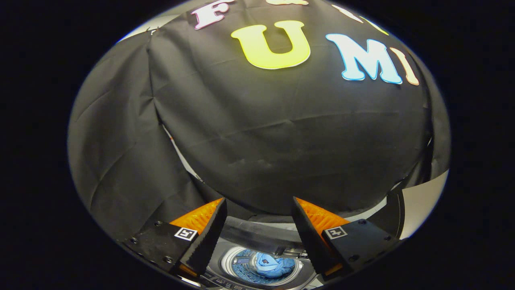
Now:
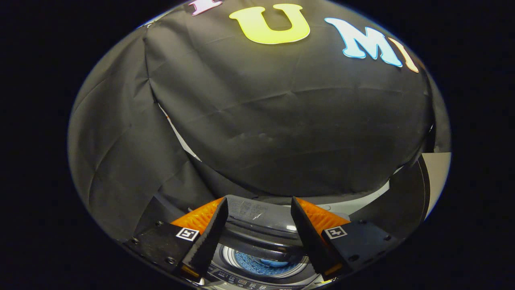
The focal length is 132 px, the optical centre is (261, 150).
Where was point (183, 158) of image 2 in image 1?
[185, 178]
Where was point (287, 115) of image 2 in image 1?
[285, 142]
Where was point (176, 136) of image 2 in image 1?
[179, 157]
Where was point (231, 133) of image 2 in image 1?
[232, 157]
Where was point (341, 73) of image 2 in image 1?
[339, 99]
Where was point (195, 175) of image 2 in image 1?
[196, 194]
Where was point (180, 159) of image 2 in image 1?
[183, 178]
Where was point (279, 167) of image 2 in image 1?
[277, 189]
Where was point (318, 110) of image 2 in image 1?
[315, 137]
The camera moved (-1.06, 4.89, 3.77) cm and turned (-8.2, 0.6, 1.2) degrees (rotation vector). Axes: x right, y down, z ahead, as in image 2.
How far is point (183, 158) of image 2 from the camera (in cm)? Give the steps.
In image 1: (185, 178)
Lens distortion: too large to triangulate
Depth by eye ≈ 60.6 cm
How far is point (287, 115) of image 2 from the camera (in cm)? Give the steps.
In image 1: (285, 142)
Lens distortion: too large to triangulate
Depth by eye ≈ 58.4 cm
